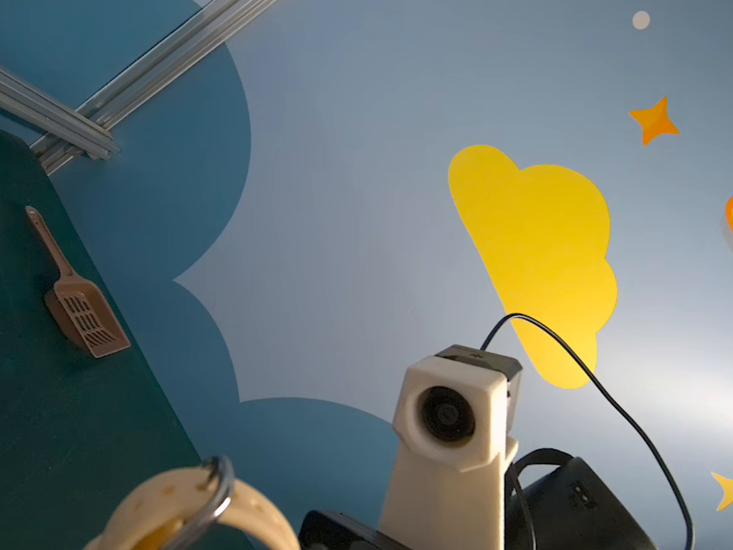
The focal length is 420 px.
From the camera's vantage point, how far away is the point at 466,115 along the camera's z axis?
24.50 inches

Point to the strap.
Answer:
(159, 515)

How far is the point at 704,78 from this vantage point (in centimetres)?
63.6

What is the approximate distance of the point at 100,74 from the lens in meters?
0.561

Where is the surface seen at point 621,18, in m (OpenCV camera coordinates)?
(0.314, -0.300, 0.631)

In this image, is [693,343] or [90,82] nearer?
[90,82]

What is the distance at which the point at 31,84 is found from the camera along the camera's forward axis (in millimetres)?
456

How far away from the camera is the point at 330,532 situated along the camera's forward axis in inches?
6.65

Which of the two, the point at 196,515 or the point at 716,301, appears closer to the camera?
the point at 196,515

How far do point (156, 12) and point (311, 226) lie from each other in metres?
0.329

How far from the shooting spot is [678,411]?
0.635m

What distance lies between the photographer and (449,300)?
62.2 cm

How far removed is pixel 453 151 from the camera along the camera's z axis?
2.039ft

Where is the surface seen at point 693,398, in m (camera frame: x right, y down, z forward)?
(0.433, 0.160, 0.635)

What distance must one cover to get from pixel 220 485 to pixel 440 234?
56.7 cm

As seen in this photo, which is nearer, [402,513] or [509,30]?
[402,513]

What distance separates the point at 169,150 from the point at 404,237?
36.7 cm

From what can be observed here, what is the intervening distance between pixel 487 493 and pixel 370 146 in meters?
0.522
